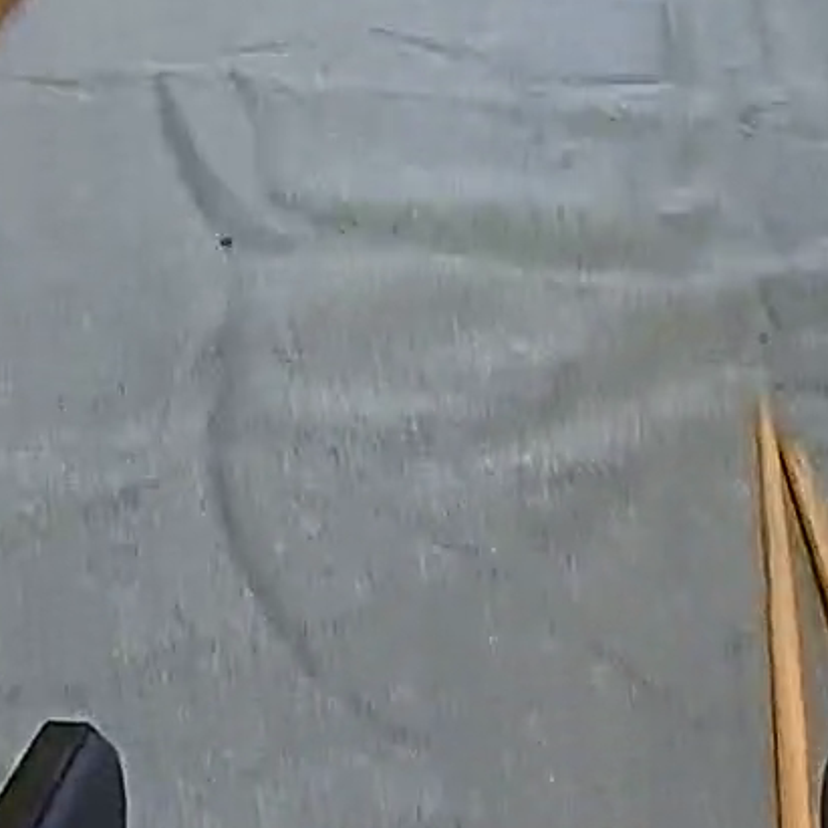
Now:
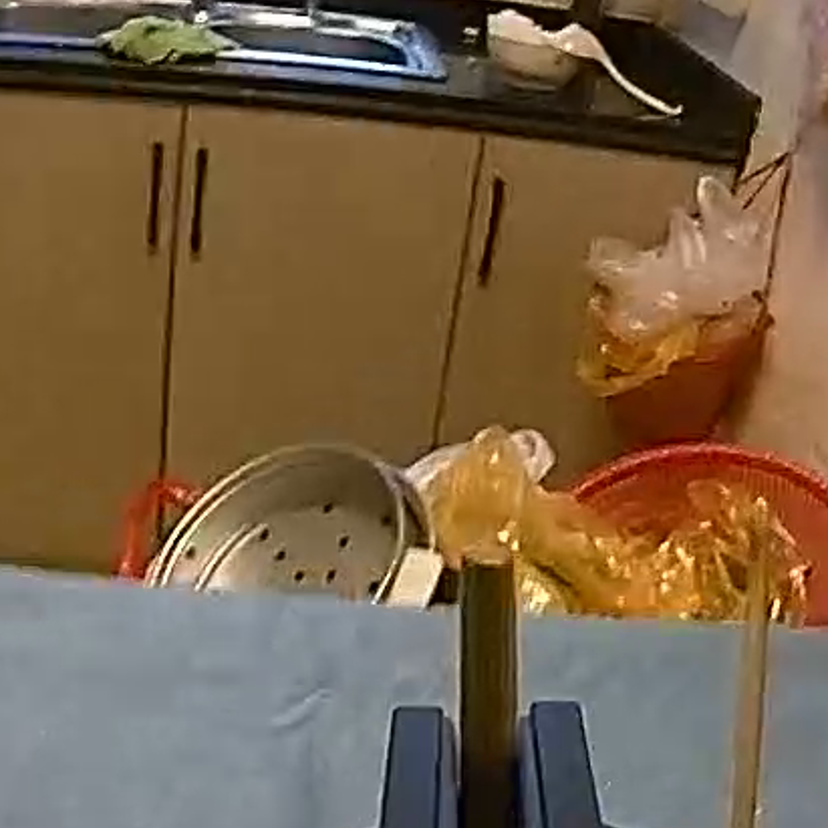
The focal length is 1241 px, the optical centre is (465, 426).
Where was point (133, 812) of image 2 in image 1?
[490, 27]
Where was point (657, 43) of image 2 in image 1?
out of view
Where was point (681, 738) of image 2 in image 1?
out of view
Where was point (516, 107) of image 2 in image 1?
out of view
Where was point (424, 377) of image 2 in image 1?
out of view
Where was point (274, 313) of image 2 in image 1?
out of view
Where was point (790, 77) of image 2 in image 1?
out of view
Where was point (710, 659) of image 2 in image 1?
out of view
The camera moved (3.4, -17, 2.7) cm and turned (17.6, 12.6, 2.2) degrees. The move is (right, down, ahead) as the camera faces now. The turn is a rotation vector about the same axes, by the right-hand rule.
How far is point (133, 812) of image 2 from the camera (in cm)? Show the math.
In image 1: (490, 27)
Lens distortion: too large to triangulate
Estimated depth ≈ 49.3 cm
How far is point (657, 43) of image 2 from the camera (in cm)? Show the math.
In image 1: out of view, so can't triangulate
Estimated depth ≈ 182.2 cm
